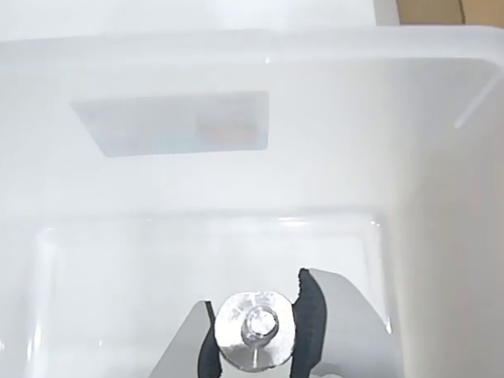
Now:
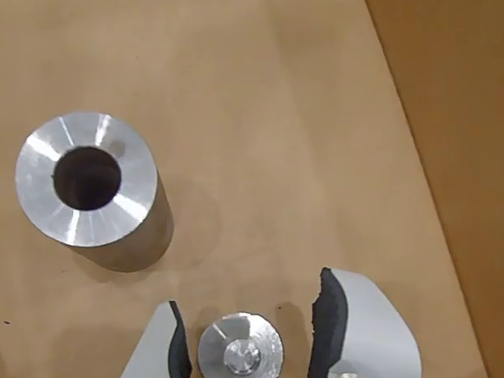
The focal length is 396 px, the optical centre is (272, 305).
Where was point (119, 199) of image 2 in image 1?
out of view
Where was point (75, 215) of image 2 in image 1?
out of view
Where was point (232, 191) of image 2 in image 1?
out of view
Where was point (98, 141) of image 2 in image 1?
out of view
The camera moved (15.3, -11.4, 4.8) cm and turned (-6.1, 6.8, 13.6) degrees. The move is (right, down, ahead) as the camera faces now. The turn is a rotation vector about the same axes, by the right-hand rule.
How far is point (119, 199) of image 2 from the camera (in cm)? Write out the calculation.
Same point in image 1: out of view, so can't triangulate
Depth ≈ 10.6 cm
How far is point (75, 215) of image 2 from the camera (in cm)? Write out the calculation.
Same point in image 1: out of view, so can't triangulate
Depth ≈ 10.5 cm
